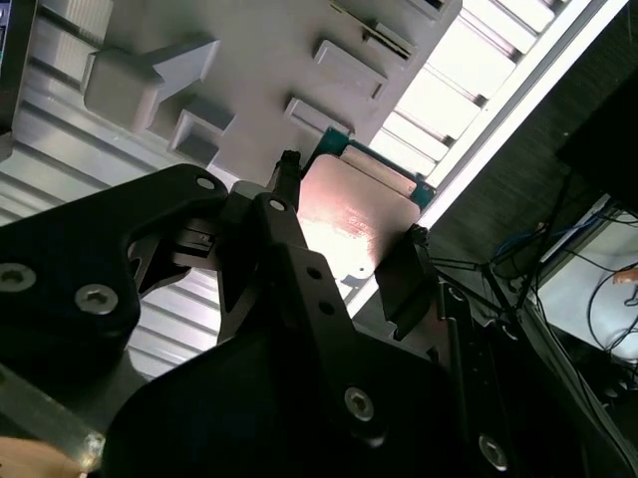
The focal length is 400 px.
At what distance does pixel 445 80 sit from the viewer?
1.017ft

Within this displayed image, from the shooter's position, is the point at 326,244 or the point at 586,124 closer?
the point at 326,244

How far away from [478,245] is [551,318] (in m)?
0.356

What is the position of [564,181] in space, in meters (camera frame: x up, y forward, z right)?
(0.178, 1.253, 0.791)

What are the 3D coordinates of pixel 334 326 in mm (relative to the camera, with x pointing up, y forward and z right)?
(-17, 75, 3)

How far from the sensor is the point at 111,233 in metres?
0.077

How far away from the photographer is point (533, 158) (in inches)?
48.09

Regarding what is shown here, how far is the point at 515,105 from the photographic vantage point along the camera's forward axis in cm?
31.8

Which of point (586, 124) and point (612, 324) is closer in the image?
point (586, 124)

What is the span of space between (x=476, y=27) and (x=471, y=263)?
3.694 ft

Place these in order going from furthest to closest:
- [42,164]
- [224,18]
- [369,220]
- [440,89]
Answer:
[42,164], [440,89], [224,18], [369,220]

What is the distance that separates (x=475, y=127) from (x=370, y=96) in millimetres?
97

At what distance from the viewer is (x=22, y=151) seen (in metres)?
0.349

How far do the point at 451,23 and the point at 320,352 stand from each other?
0.961ft

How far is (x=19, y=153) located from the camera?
35.0 centimetres

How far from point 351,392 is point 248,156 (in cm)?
30.0

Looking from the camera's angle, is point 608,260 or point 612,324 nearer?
point 608,260

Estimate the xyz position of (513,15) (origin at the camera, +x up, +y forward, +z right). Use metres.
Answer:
(0.162, 0.285, 0.143)

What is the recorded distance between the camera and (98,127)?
0.337 m

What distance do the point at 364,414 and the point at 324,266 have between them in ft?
0.120

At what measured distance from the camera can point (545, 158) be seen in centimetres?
122.0

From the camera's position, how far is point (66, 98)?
32.4 centimetres

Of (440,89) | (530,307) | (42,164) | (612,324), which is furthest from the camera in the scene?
(612,324)
